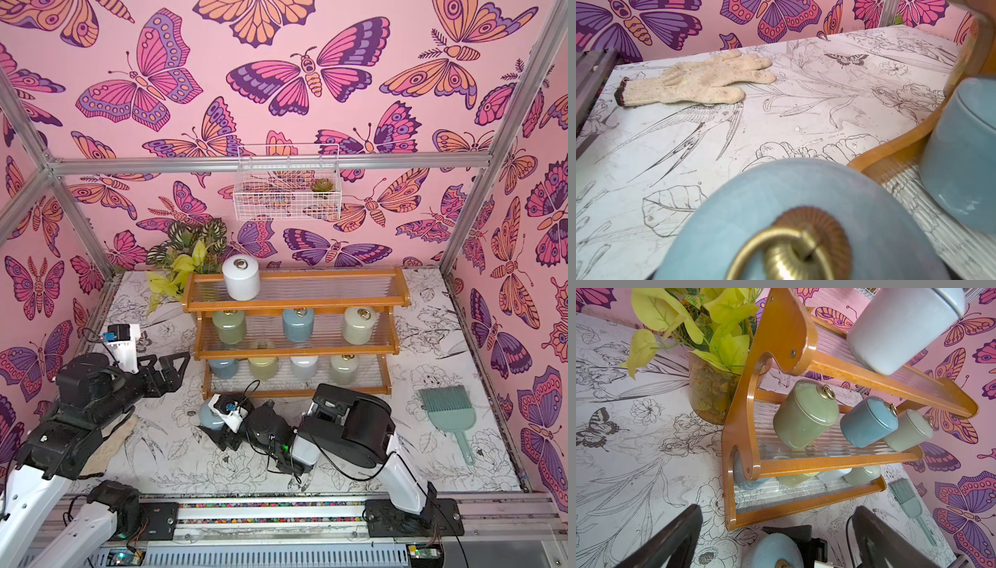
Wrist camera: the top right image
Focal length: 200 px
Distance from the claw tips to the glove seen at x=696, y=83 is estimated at 25.7 cm.
